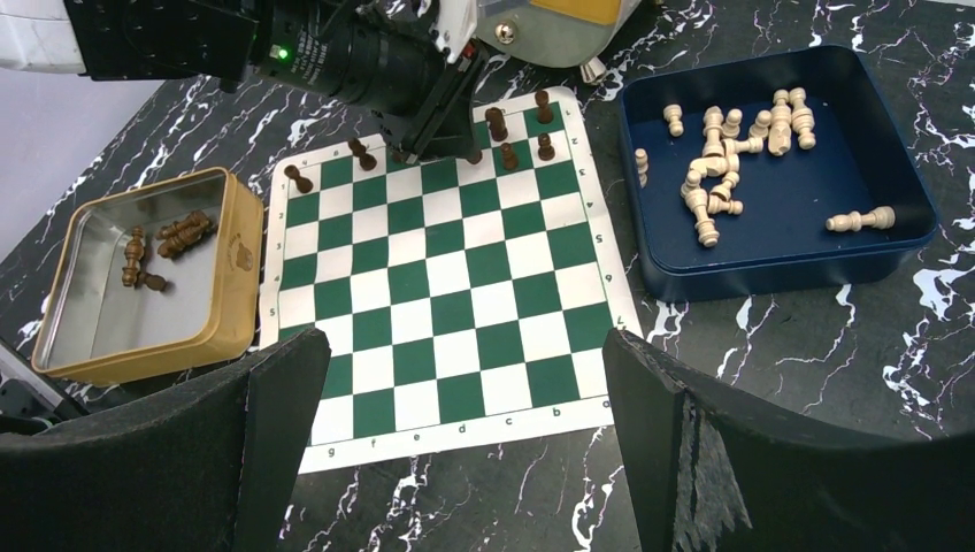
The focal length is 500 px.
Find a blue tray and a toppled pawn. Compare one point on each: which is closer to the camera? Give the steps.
Blue tray: pixel (861, 183), depth: about 39.4 cm
Toppled pawn: pixel (360, 152), depth: about 49.8 cm
Compare the depths: 39.4 < 49.8
Closer to the camera: blue tray
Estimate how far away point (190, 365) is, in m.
0.45
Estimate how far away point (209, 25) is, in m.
0.24
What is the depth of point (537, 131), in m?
0.49
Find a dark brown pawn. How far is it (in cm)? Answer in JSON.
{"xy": [546, 115], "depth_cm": 48.2}
